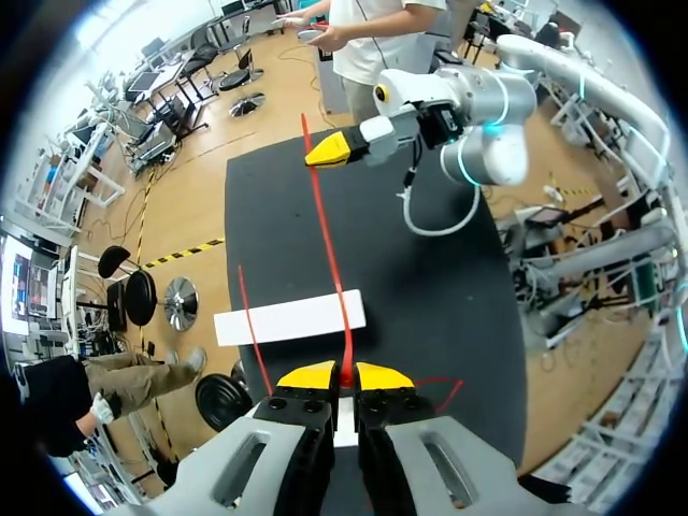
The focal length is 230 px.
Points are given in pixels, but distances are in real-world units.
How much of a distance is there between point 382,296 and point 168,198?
2.03 m

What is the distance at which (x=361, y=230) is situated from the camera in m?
0.51

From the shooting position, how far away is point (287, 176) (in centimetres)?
54.7

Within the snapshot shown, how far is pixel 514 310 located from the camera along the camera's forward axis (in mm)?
458

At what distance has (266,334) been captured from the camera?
362mm

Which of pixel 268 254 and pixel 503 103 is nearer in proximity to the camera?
pixel 503 103

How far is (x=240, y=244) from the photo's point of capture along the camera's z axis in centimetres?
51.2

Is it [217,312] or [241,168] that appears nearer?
[241,168]

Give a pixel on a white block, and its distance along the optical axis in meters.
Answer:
[289, 320], 0.366 meters

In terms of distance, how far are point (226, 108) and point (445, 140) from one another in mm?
2498

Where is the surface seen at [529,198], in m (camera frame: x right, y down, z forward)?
(1.471, -0.551, 1.369)

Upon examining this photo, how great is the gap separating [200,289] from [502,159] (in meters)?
1.64

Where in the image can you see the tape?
[328,246]

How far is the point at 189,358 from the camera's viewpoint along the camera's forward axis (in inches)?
44.67

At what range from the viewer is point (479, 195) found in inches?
20.52

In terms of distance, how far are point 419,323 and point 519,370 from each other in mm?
332

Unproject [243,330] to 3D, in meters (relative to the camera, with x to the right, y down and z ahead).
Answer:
(-0.189, 0.116, 0.365)

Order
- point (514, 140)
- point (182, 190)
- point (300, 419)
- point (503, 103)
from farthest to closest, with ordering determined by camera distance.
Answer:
1. point (182, 190)
2. point (514, 140)
3. point (503, 103)
4. point (300, 419)

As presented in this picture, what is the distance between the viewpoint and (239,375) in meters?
1.13
